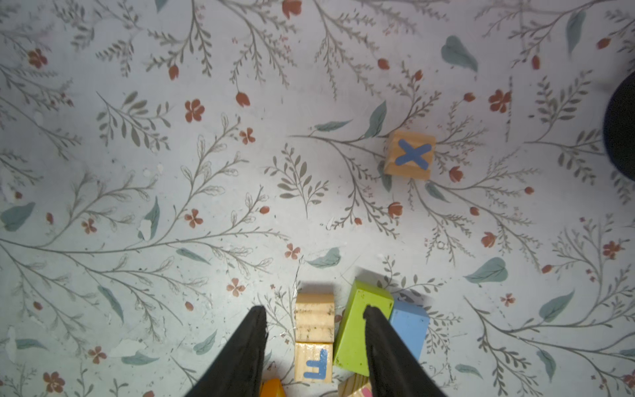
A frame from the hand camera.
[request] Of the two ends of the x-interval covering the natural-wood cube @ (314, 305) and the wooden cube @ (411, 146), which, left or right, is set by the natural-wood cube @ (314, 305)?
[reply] Left.
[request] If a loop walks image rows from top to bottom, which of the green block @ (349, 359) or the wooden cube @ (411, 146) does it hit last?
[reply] The green block.
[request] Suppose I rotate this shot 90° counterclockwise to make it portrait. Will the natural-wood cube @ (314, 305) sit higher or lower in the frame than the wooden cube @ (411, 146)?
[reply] Lower.
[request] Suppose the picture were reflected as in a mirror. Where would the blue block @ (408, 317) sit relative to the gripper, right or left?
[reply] Left.
